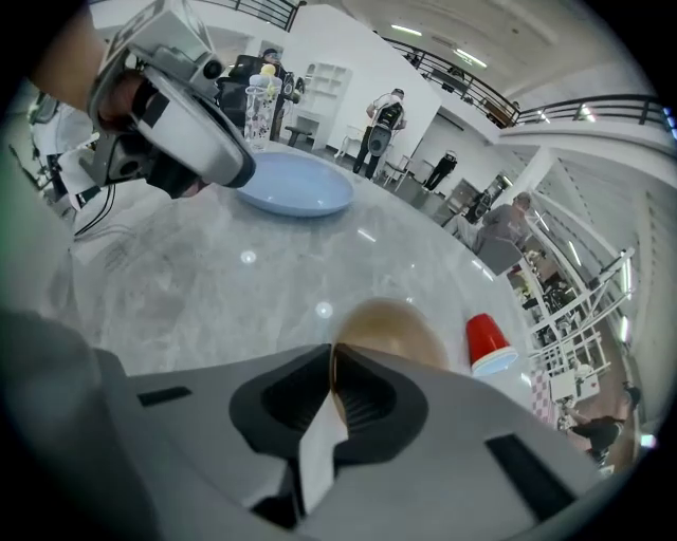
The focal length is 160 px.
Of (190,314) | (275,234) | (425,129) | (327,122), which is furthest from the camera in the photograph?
(327,122)

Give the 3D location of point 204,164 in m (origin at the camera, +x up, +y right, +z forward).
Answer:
(0.056, -0.072, 0.063)

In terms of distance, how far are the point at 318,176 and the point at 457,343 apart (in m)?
0.438

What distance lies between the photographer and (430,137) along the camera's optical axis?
12.091 ft

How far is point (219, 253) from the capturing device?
0.169 metres

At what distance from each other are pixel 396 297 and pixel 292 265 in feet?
0.493

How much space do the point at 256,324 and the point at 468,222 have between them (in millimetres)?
2228

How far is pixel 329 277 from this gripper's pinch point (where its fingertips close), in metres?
0.104

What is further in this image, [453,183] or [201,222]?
[453,183]

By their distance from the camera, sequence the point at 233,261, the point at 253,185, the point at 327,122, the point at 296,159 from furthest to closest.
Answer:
the point at 327,122, the point at 296,159, the point at 253,185, the point at 233,261

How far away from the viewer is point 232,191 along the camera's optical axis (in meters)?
0.245

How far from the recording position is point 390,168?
112.32 inches

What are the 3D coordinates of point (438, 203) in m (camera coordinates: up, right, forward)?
(1.818, 2.934, 3.963)

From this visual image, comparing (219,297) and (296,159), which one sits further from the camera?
(296,159)

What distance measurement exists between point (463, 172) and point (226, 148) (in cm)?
645.4

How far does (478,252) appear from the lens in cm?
134.9

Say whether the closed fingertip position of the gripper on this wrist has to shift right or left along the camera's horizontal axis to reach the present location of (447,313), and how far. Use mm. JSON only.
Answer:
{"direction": "right", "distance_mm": 200}

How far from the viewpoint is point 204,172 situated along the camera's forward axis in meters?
0.066

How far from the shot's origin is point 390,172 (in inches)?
115.11

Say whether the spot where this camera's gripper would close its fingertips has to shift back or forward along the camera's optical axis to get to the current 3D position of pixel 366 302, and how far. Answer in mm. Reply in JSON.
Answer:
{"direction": "forward", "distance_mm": 91}

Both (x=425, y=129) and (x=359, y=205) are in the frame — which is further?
(x=425, y=129)

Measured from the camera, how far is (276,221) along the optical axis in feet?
0.770

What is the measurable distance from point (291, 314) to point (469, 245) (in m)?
2.093

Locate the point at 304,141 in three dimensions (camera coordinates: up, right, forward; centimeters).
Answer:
(309.8, -79.3, 330.4)

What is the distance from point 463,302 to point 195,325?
0.424 m

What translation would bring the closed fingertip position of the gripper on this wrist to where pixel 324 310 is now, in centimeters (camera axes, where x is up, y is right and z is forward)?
(0.5, -0.6, 6.7)

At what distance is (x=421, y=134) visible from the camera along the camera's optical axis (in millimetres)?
2453
